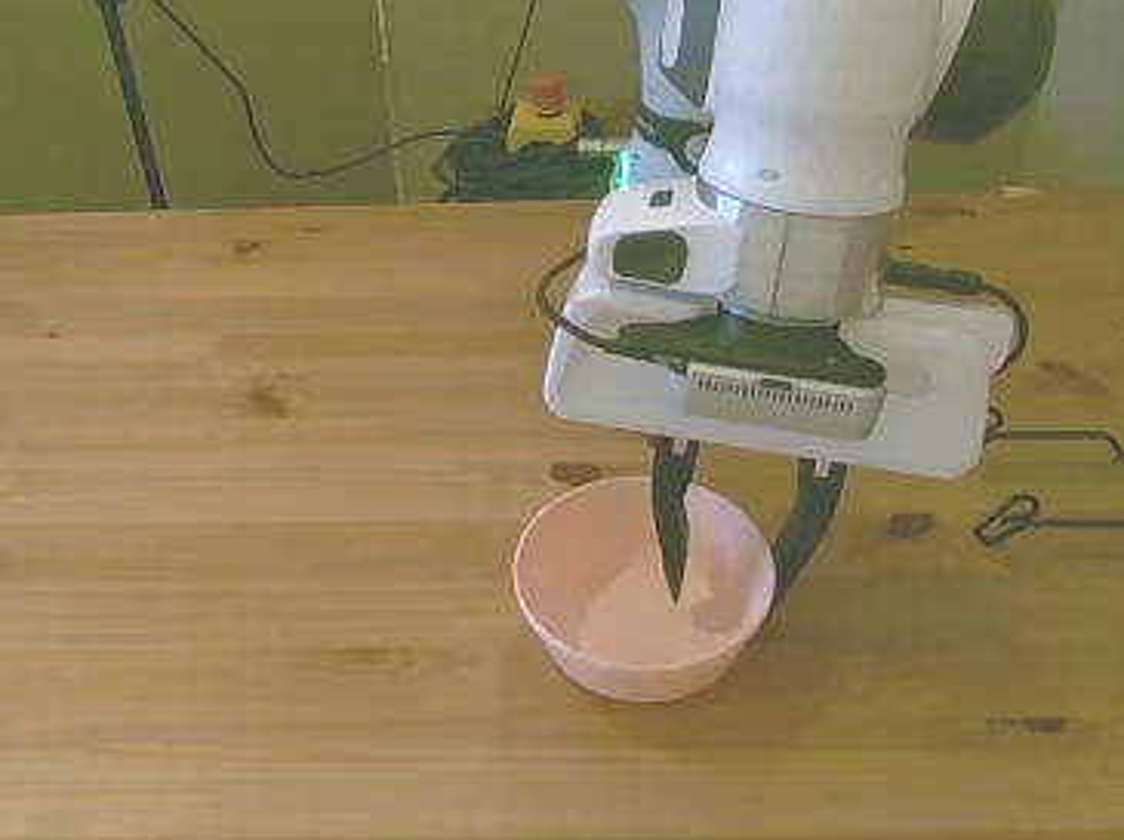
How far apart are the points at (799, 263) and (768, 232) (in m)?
0.018
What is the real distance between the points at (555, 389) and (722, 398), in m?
0.075
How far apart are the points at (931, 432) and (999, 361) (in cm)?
4.2
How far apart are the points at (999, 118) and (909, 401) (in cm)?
14.0
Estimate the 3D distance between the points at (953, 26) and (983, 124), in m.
0.052
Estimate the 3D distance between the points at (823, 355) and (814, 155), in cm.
10.1
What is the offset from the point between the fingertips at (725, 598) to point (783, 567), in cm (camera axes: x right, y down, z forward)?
2.4, -2.1, -2.6
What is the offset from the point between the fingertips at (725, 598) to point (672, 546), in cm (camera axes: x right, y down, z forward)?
-2.9, -3.0, -1.9
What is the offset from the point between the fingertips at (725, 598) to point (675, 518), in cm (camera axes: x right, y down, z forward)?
-2.8, -4.5, -2.6
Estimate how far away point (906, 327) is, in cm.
51.9
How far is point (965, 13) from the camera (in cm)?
53.8
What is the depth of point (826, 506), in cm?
56.6
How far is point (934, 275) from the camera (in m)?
0.523
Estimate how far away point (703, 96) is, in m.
0.531
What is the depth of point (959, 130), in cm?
56.8
